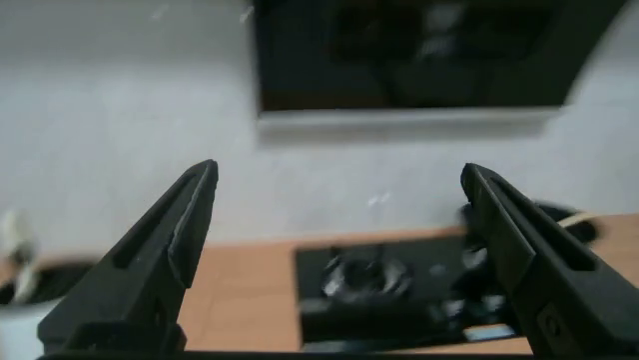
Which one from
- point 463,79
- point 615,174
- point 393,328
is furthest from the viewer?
point 615,174

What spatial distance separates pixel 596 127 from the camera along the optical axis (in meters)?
1.065

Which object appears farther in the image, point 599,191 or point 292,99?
point 599,191

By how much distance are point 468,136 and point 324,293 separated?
2.293 feet

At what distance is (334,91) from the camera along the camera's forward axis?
0.883 m

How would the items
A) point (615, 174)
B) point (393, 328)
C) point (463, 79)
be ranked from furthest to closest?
point (615, 174) → point (463, 79) → point (393, 328)

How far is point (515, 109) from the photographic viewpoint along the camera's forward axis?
920mm

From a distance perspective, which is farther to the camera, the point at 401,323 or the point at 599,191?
the point at 599,191

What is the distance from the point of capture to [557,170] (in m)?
1.112

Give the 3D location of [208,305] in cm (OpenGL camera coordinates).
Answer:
(-24.4, -28.4, -72.8)

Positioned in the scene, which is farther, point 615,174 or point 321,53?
point 615,174

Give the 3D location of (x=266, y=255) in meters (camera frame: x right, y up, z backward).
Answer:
(-0.146, -0.219, -0.933)

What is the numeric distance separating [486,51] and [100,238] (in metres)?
1.229

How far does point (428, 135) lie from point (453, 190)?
22.7 centimetres

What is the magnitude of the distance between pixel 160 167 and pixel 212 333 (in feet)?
1.748

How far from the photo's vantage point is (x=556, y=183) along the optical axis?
113.9cm

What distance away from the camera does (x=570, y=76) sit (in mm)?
870

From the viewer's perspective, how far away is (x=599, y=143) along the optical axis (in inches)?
42.84

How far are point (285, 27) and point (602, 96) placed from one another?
99.6cm

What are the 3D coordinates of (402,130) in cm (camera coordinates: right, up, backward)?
(27.7, 15.6, -105.0)

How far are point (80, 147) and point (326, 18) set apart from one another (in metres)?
0.765

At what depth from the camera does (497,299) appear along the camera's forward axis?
714 millimetres

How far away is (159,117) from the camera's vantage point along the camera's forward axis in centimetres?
92.5
